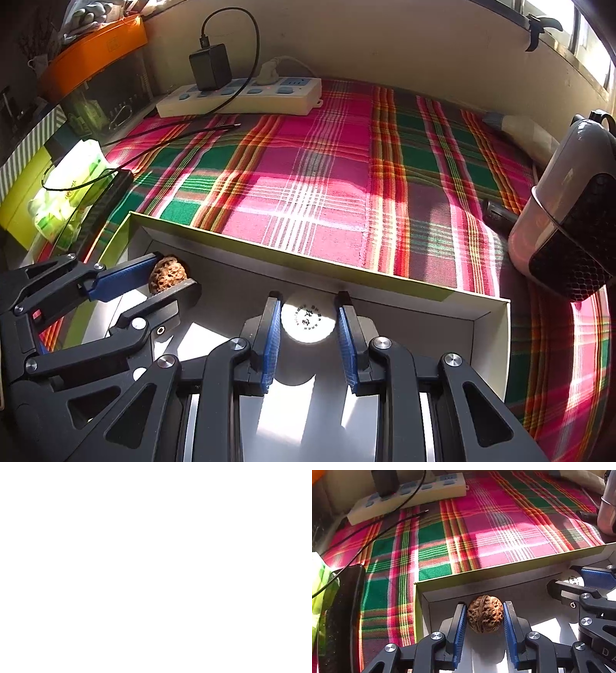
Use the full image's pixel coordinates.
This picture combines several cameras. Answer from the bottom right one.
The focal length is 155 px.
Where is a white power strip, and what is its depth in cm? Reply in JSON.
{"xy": [428, 495], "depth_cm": 23.9}
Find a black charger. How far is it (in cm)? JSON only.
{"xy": [384, 477], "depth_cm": 20.3}
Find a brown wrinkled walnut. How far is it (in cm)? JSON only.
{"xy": [484, 614], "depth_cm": 10.5}
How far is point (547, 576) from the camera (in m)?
0.150
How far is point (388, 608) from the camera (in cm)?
13.1
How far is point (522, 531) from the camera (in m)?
0.199
